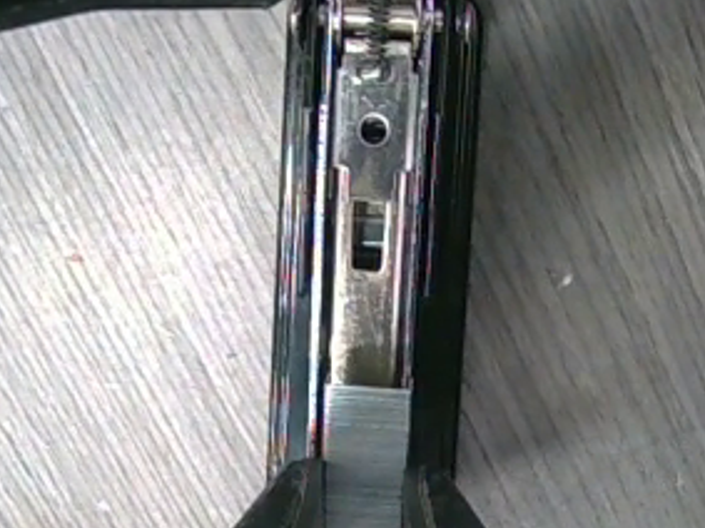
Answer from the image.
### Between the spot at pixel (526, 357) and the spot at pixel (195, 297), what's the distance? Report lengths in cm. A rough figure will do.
6 centimeters

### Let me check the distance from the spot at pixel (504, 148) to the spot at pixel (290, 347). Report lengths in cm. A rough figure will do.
5 centimeters

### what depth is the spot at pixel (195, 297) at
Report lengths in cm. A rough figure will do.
18 centimeters

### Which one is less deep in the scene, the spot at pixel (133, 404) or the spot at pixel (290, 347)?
The spot at pixel (290, 347)

